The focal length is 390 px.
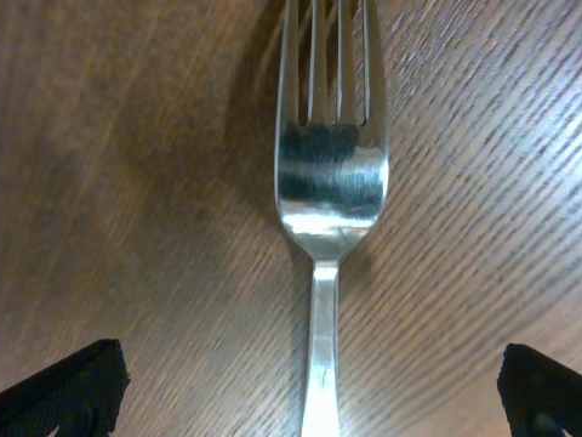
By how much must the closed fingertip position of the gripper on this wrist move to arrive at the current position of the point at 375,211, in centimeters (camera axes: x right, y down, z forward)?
(1.6, -3.6, 0.1)

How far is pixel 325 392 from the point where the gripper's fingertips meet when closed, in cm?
5.3

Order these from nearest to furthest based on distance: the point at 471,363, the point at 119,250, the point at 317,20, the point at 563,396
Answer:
the point at 563,396, the point at 317,20, the point at 119,250, the point at 471,363

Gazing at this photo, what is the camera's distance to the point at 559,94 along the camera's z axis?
9.9 centimetres

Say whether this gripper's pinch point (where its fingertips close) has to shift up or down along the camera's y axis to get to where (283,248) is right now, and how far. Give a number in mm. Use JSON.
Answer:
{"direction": "up", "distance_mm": 26}

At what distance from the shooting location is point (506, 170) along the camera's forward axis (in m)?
0.108

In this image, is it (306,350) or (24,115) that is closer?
(24,115)

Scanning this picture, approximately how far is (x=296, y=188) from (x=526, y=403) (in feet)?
0.225

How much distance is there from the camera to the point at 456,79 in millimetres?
98

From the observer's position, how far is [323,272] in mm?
114

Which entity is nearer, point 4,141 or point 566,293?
point 4,141

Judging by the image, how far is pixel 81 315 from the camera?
5.02 inches

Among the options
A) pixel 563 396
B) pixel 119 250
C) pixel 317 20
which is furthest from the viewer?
pixel 119 250

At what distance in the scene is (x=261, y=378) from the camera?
0.458 ft

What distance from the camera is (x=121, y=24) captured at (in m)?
0.093

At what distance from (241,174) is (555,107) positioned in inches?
3.38

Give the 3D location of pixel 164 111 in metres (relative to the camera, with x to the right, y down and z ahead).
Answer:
(-0.032, -0.027, 0.101)

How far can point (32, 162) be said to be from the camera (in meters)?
0.106

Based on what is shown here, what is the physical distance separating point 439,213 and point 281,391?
3.33 inches

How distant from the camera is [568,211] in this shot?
0.372 ft

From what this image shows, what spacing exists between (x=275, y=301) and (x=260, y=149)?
0.162 feet

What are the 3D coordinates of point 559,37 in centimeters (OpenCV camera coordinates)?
(6.7, -4.5, 9.3)

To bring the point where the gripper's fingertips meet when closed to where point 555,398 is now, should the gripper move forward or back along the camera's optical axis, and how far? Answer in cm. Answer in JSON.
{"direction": "back", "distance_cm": 2.3}

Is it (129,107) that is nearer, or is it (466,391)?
(129,107)

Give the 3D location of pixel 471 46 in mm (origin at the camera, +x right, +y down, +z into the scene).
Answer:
(45, -42, 94)

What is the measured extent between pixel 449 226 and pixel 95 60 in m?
0.104

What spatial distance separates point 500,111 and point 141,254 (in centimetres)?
10.8
